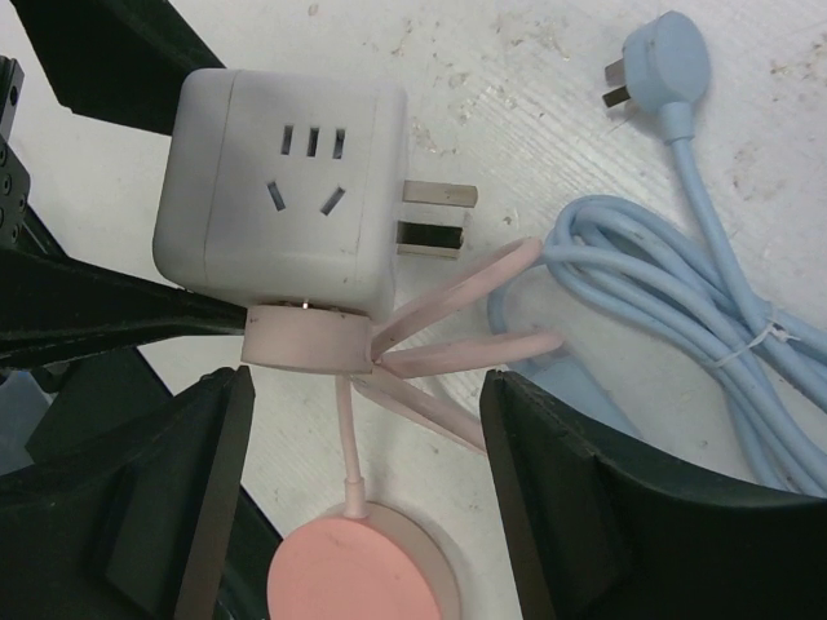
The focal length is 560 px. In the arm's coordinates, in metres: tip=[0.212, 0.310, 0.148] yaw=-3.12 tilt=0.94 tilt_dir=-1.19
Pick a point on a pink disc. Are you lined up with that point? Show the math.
Pink disc: pixel (362, 568)
Where the gripper would land if it went straight down: (364, 377)
Offset right in the picture ≈ -0.059 m
Offset up in the picture ≈ -0.115 m
Picture right, in the arm's axes = (cos(yaw), sin(yaw)) = (cos(-3.12), sin(-3.12)) = (-1.000, -0.022)
Picture up, in the arm's axes = (-sin(yaw), cos(yaw)) = (0.022, -1.000)
Move = offset right × picture right + offset up × picture up = -0.059 × (-1.000, -0.022) + (-0.115) × (0.022, -1.000) = (0.056, 0.116) m
New position = tip + move = (0.212, 0.310) + (0.056, 0.116) = (0.268, 0.426) m
Distance to move = √(0.056² + 0.116²) = 0.129 m
Lined up (within 0.02 m)? 0.129 ≥ 0.02, so no
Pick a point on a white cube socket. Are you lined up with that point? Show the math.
White cube socket: pixel (286, 164)
Where the gripper would land if it went straight down: (364, 377)
Offset right in the picture ≈ -0.011 m
Offset up in the picture ≈ 0.052 m
Picture right, in the arm's axes = (cos(yaw), sin(yaw)) = (cos(-3.12), sin(-3.12)) = (-1.000, -0.022)
Picture up, in the arm's axes = (-sin(yaw), cos(yaw)) = (0.022, -1.000)
Move = offset right × picture right + offset up × picture up = -0.011 × (-1.000, -0.022) + 0.052 × (0.022, -1.000) = (0.012, -0.052) m
New position = tip + move = (0.212, 0.310) + (0.012, -0.052) = (0.224, 0.258) m
Distance to move = √(0.012² + (-0.052)²) = 0.053 m
Lined up (within 0.02 m)? 0.053 ≥ 0.02, so no
